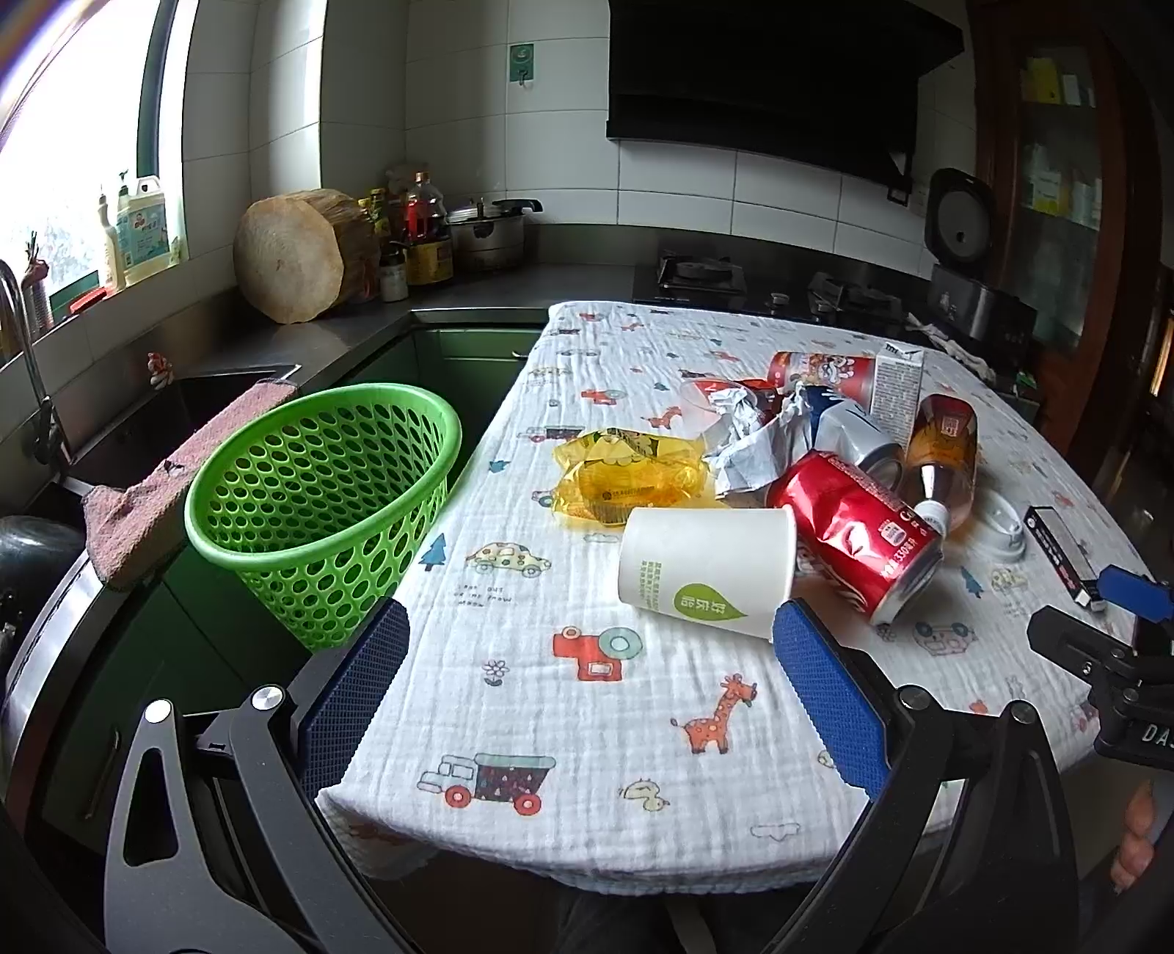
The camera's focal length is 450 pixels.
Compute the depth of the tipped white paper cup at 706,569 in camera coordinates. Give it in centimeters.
The tipped white paper cup at 706,569 sits about 20.0 centimeters away.
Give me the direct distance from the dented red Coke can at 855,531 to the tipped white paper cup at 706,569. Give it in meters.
roughly 0.091 meters
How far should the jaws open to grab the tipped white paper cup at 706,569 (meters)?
Roughly 0.057 meters.
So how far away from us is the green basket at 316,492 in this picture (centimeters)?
46.2 centimeters.
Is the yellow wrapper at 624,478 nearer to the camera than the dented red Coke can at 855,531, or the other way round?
The dented red Coke can sits closer.
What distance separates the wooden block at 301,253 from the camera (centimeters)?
Close to 70.1 centimeters.
